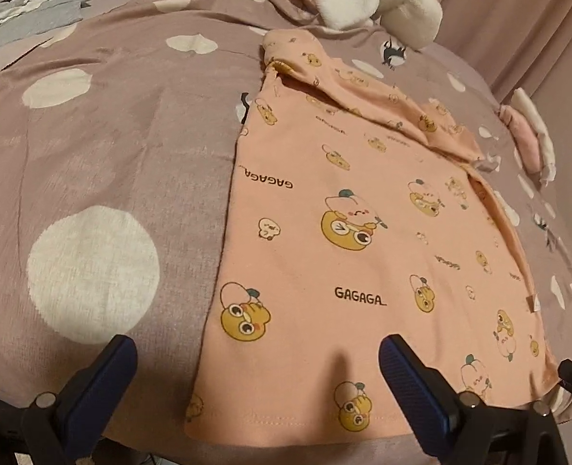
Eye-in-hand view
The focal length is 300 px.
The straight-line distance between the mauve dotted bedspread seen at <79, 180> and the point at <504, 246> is 412 mm.
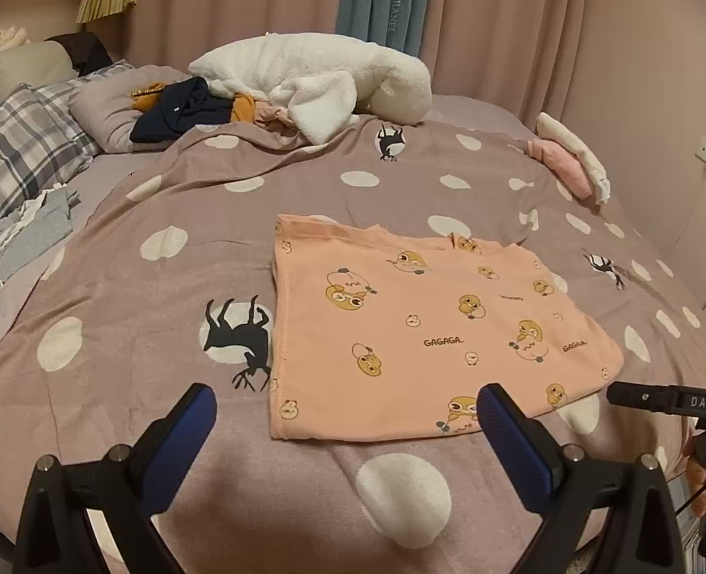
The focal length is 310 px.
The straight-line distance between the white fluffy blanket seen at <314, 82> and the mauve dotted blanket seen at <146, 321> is 566 mm.
